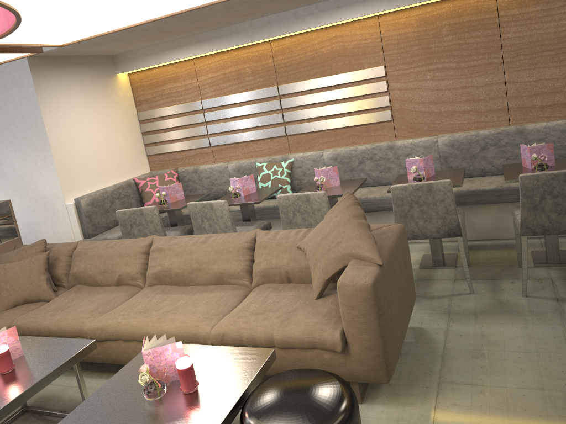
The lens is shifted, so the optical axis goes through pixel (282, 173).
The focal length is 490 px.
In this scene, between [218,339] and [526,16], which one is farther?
[526,16]

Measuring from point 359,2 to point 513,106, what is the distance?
1.57 meters

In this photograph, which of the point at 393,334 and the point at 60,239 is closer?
the point at 393,334

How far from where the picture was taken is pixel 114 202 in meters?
4.88

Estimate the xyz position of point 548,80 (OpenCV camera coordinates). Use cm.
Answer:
(215, -75, 397)

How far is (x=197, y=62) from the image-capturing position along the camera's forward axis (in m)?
5.15

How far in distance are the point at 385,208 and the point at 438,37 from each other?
5.08ft

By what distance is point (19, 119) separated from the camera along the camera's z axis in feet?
14.9

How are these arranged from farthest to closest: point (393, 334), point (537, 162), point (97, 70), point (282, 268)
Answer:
point (97, 70) > point (537, 162) > point (282, 268) > point (393, 334)

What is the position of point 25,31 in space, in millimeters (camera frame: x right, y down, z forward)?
(-1069, -589, 2026)

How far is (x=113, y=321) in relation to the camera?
8.98ft

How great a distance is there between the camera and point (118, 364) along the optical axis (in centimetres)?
279

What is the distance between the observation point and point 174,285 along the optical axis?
309cm

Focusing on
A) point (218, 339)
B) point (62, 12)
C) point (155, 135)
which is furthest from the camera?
point (155, 135)

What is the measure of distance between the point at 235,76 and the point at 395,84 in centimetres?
163

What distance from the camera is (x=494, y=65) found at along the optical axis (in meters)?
4.10

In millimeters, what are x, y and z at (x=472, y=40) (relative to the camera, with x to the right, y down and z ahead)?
(1594, -1126, 4116)

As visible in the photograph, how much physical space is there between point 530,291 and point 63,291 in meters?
3.11

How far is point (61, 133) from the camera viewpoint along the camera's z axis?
459 cm

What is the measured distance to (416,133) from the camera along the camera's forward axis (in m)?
4.46

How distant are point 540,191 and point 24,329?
318 cm

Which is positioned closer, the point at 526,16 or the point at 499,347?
the point at 499,347

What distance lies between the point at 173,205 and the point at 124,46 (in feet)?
5.54
